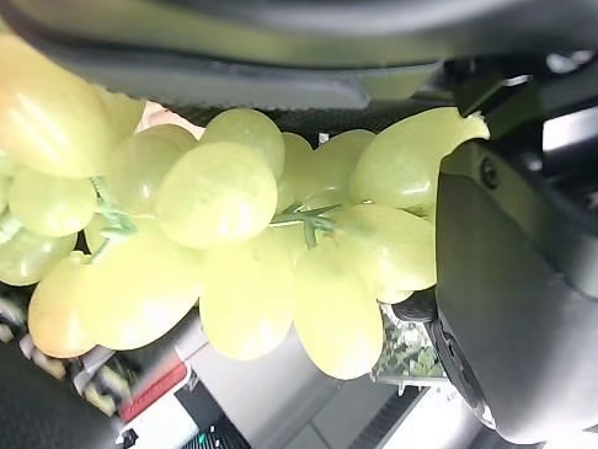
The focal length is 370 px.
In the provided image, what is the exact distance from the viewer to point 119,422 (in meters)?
0.14

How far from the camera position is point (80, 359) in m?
0.13

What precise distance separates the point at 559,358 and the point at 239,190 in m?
0.07

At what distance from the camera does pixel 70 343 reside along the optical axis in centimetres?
12.0

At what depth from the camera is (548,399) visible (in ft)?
0.21

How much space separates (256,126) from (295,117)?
0.01 metres

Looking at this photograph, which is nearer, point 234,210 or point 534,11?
point 534,11

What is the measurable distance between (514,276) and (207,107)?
0.07m

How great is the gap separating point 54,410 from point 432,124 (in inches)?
5.80

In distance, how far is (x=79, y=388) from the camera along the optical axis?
0.13 metres

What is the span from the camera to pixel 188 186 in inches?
3.04

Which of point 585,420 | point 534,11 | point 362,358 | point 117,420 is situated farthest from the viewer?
point 117,420

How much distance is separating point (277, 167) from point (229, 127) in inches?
0.62

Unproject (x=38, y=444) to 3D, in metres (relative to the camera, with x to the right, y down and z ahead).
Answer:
(-0.083, 0.071, 0.120)

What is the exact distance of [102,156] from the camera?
0.313 feet

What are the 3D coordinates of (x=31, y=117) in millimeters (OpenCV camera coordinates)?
(-58, -23, 86)

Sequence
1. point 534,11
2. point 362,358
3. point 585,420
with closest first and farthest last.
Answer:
point 534,11 → point 585,420 → point 362,358

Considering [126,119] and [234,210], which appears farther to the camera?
[126,119]

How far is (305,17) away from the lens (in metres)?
0.05

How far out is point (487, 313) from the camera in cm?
7.2

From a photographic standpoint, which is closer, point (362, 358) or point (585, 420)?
point (585, 420)

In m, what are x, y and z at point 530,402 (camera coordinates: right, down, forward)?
(0.044, 0.034, 0.068)

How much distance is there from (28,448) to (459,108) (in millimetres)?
155
